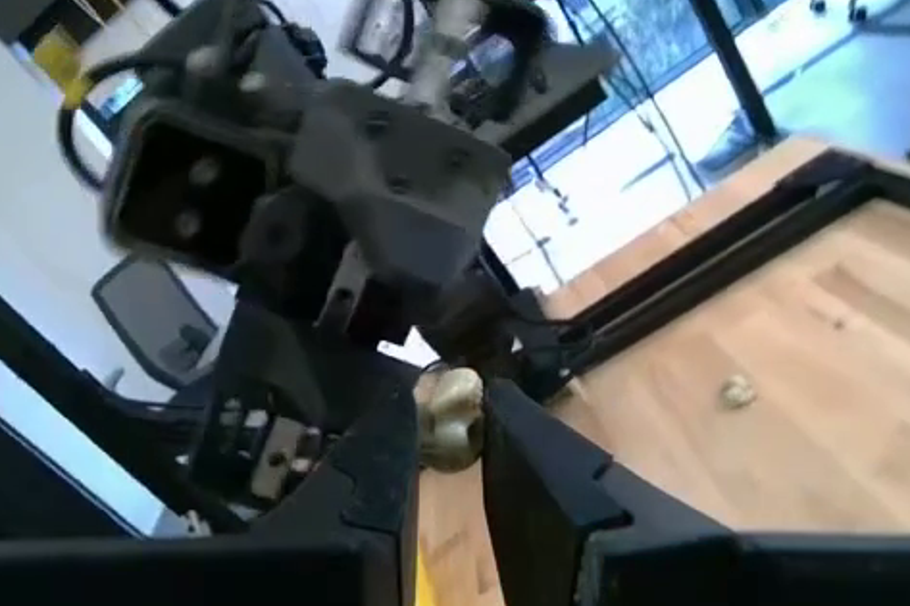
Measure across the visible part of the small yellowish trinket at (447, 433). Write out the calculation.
Physical size ≈ 1.8 cm
Edge pixels: (446, 472), (449, 368)
Size in pixels = √((449 - 446)² + (472 - 368)²) = 104 px
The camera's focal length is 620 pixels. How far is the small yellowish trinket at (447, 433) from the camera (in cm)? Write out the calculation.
Depth = focal length · physical size / size in pixels = 620 · 1.8 / 104 = 10.7 cm
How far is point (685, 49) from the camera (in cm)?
313.6
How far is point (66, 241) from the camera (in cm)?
331.2
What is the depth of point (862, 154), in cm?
56.6
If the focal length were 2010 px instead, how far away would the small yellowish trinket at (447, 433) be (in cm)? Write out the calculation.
Depth = focal length · physical size / size in pixels = 2010 · 1.8 / 104 = 34.8 cm
